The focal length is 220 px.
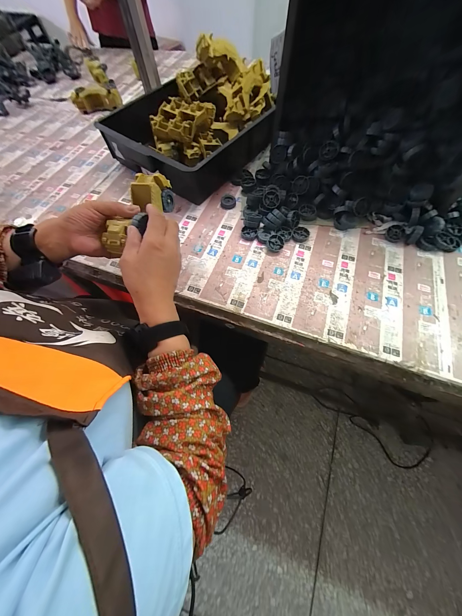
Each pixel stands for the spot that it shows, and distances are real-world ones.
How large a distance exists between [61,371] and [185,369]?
123 millimetres

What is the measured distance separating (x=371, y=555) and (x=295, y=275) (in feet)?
3.366

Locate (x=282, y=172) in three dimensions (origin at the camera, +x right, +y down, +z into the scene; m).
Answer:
(0.129, -0.340, 0.555)

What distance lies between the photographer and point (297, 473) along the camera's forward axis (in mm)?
880

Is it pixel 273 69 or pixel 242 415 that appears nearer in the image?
pixel 273 69

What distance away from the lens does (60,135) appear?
79.4 cm

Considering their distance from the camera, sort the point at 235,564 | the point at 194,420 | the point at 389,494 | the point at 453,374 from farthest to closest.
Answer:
the point at 389,494
the point at 235,564
the point at 453,374
the point at 194,420

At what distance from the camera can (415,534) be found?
0.788 meters

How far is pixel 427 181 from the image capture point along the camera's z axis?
0.471 meters

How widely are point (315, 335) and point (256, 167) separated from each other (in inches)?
21.30

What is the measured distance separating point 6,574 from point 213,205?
0.622 m

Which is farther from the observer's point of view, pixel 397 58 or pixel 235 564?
pixel 235 564

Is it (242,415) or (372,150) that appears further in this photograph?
(242,415)

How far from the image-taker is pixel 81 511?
0.459 ft

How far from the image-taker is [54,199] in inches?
23.94

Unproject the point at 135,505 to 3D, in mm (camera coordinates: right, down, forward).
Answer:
(-70, 145, 162)

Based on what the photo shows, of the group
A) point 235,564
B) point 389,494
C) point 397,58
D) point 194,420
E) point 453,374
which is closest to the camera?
point 194,420

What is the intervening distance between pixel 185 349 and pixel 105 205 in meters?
0.259

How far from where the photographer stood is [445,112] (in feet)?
1.406

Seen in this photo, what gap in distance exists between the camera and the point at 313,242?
51.3 cm

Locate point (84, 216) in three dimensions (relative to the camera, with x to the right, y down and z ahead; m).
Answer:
(-0.224, -0.140, 0.340)

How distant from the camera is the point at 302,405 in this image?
995mm

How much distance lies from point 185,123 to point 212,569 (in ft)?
4.524
